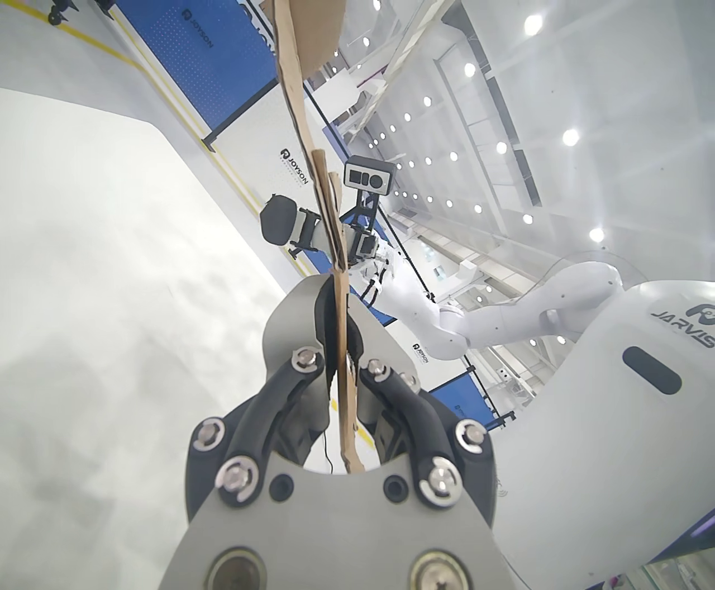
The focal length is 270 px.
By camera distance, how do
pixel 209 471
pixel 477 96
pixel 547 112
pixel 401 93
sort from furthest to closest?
pixel 401 93 → pixel 477 96 → pixel 547 112 → pixel 209 471

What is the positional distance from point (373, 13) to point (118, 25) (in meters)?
5.21

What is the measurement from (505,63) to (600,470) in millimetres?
5841

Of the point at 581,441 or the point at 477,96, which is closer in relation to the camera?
the point at 581,441

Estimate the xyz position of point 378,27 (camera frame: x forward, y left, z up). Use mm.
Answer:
(5174, -755, 5629)

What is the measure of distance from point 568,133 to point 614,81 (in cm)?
93.2

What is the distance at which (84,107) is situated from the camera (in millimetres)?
360

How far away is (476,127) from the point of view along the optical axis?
205.80 inches

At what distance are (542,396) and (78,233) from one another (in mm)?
617

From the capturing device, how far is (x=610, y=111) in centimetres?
310.7

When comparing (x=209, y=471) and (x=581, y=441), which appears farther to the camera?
(x=581, y=441)

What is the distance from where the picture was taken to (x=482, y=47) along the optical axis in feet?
13.35

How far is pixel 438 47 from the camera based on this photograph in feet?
15.60

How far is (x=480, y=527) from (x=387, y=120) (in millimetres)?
8630

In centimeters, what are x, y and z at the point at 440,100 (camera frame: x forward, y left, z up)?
(552.8, -211.1, 425.9)

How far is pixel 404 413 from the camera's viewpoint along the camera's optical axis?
71 mm

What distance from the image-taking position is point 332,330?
0.12 meters

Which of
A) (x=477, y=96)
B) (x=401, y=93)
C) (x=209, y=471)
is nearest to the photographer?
(x=209, y=471)

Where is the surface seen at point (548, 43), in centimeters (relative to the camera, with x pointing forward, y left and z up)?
(323.4, -279.6, 346.7)

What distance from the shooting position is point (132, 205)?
35.9 cm

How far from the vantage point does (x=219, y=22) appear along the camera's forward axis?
87.12 inches

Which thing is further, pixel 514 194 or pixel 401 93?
pixel 401 93

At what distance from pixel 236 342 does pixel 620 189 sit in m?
5.50
